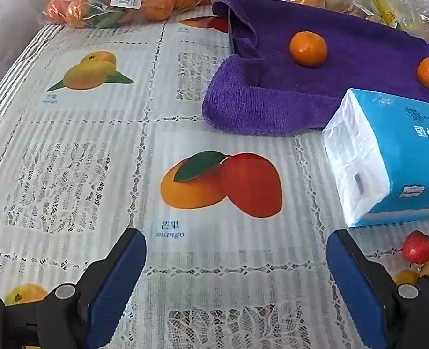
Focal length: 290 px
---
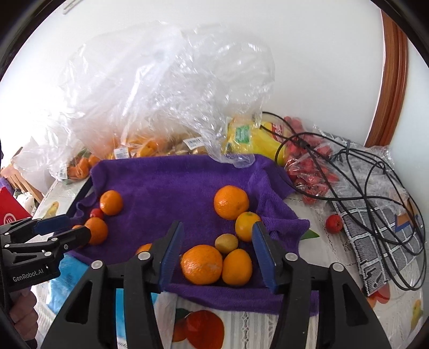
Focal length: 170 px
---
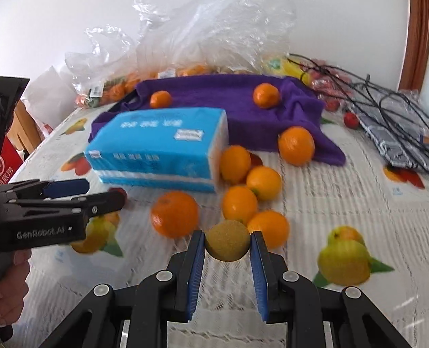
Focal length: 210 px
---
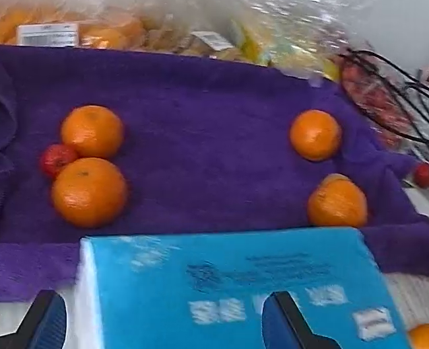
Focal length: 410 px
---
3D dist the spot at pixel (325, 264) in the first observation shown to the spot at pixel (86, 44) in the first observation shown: 32.1 cm.
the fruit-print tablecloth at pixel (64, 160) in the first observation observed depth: 19.5 cm.
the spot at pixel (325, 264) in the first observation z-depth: 16.6 cm.
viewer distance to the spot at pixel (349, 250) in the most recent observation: 20.7 cm.
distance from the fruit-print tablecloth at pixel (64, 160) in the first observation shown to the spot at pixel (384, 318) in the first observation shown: 21.2 cm.
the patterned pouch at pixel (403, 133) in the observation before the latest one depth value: 23.9 cm.
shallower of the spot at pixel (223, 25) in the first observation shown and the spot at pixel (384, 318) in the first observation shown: The spot at pixel (384, 318) in the first observation shown.
